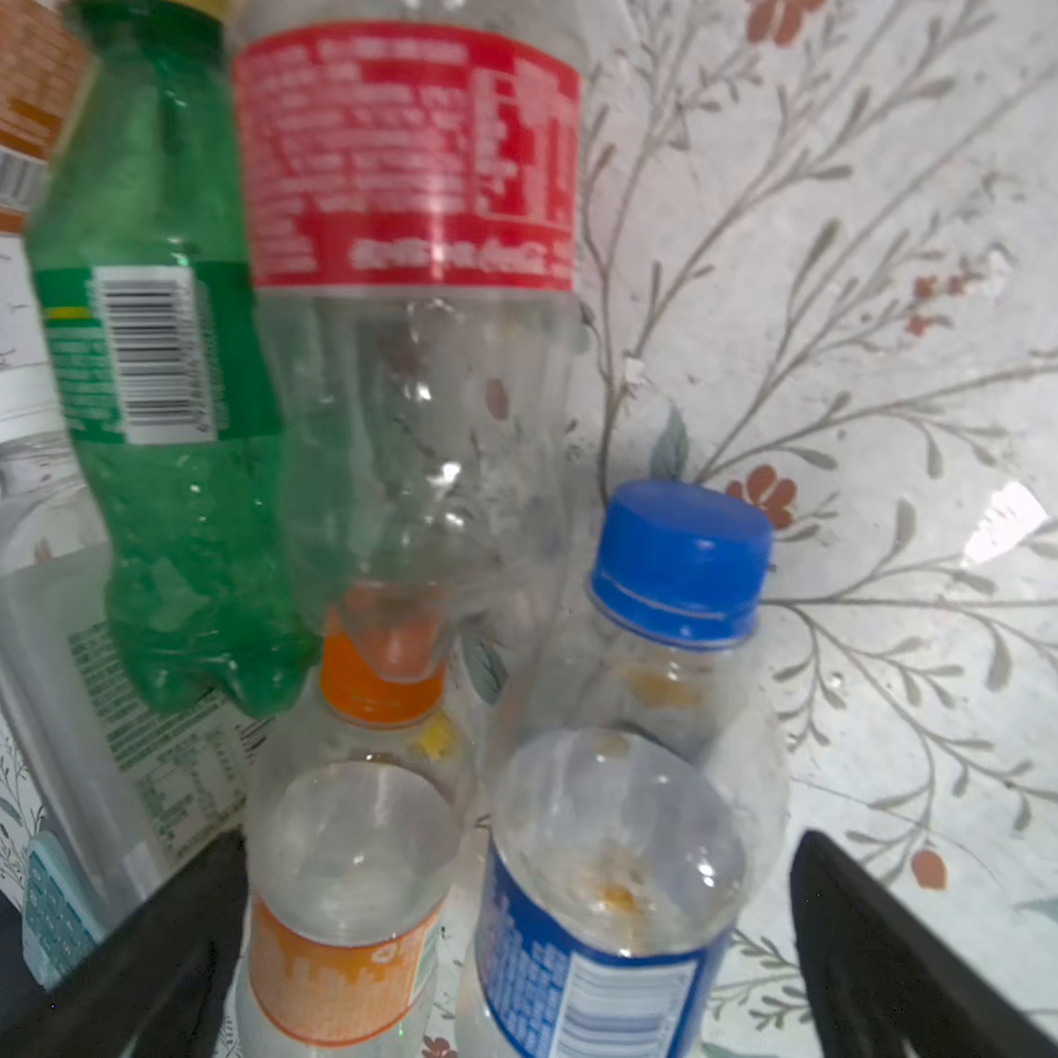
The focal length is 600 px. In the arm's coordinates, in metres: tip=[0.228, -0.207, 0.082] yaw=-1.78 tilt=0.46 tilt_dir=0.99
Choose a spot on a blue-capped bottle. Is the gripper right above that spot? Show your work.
Blue-capped bottle: pixel (629, 917)
Spot straight below the gripper: (551, 795)
Gap right in the image ≈ 0.017 m
Gap up in the image ≈ -0.017 m
Image right, in the arm's axes = (cos(yaw), sin(yaw)) = (cos(-1.78), sin(-1.78)) = (-0.208, -0.978)
Image up, in the arm's axes = (-sin(yaw), cos(yaw)) = (0.978, -0.208)
Move = gap right × image right + gap up × image up = 0.017 × (-0.208, -0.978) + (-0.017) × (0.978, -0.208) = (-0.020, -0.013) m
Target = tip + move = (0.228, -0.207) + (-0.020, -0.013) = (0.208, -0.220) m
Length of the move = √((-0.020)² + (-0.013)²) = 0.024 m
Lined up (within 0.02 m)? 0.024 ≥ 0.02, so no
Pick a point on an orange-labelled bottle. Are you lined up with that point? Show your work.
Orange-labelled bottle: pixel (346, 906)
Spot straight below the gripper: (551, 795)
Gap right in the image ≈ -0.051 m
Gap up in the image ≈ -0.048 m
Image right, in the arm's axes = (cos(yaw), sin(yaw)) = (cos(-1.78), sin(-1.78)) = (-0.208, -0.978)
Image up, in the arm's axes = (-sin(yaw), cos(yaw)) = (0.978, -0.208)
Move = gap right × image right + gap up × image up = -0.051 × (-0.208, -0.978) + (-0.048) × (0.978, -0.208) = (-0.036, 0.060) m
Target = tip + move = (0.228, -0.207) + (-0.036, 0.060) = (0.192, -0.147) m
Length of the move = √((-0.036)² + 0.060²) = 0.070 m
Lined up (within 0.02 m)? 0.070 ≥ 0.02, so no
